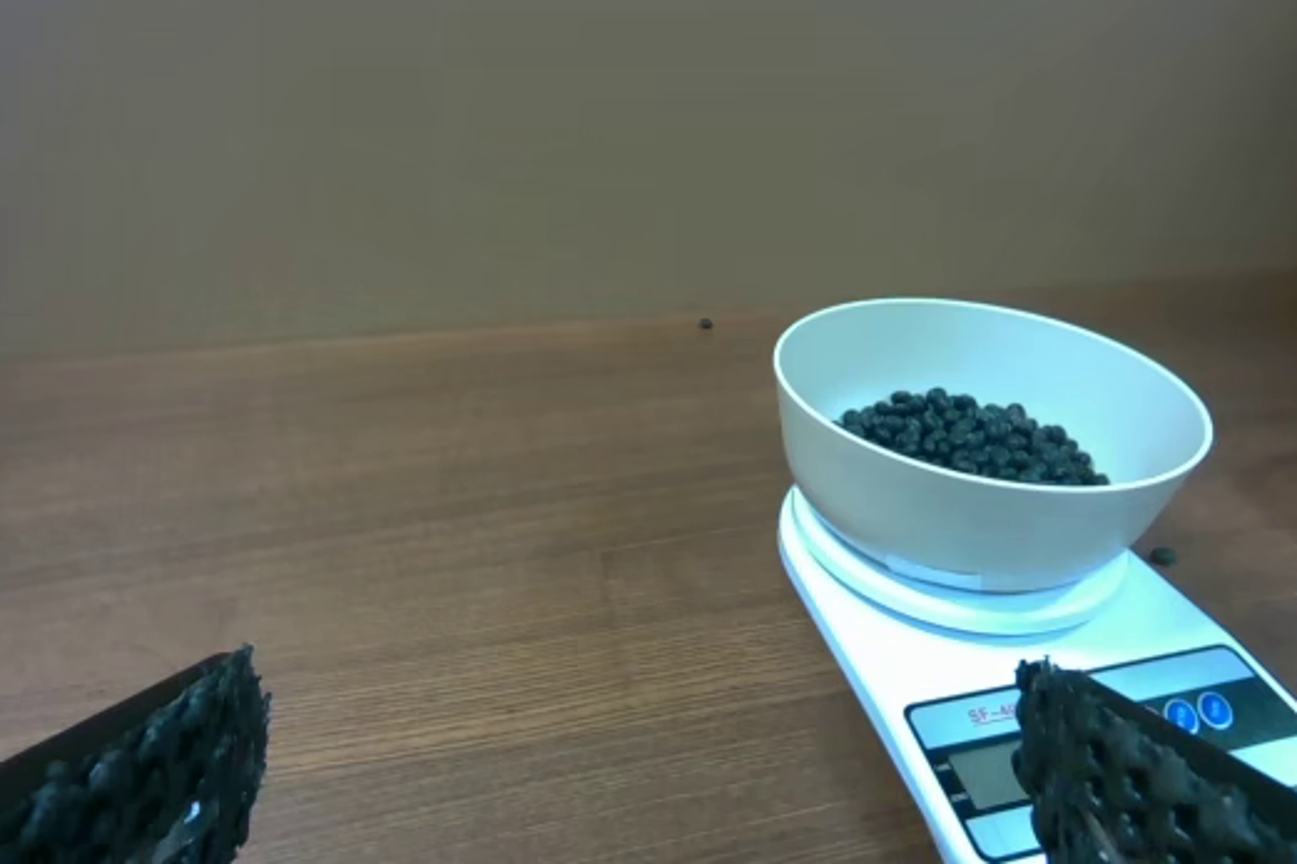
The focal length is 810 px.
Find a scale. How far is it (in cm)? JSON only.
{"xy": [932, 641], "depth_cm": 30.4}
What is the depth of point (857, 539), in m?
0.31
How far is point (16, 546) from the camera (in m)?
0.38
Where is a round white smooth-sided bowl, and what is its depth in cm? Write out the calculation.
Position in the image: (1002, 536)
Edge pixels: (779, 395), (1172, 494)
Apparent span = sqrt((1172 - 779)^2 + (494 - 395)^2) = 405 px
Actual span: about 13.6 cm
Distance = focal length * actual span / apparent span = 810 * 13.6 / 405 = 27.2 cm
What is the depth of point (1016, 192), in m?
0.67
